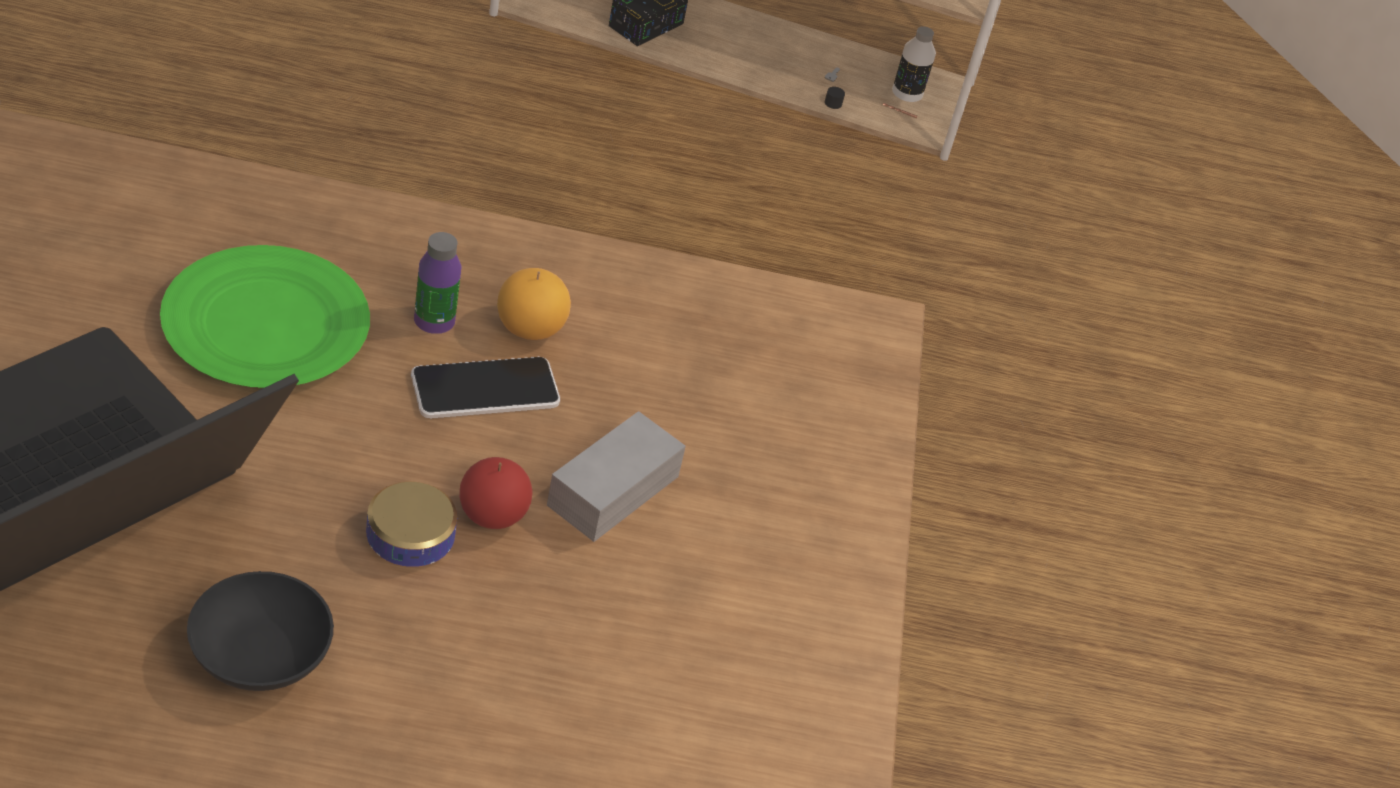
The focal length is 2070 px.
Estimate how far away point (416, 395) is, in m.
2.12
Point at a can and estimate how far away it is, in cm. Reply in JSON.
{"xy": [411, 524], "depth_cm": 195.6}
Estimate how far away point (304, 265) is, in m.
2.21
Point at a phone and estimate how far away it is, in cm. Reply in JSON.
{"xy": [484, 387], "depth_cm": 213.6}
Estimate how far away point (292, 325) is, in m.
2.16
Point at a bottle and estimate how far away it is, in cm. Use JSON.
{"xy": [438, 285], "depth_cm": 214.1}
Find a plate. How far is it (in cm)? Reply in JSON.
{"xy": [264, 315], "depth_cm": 216.1}
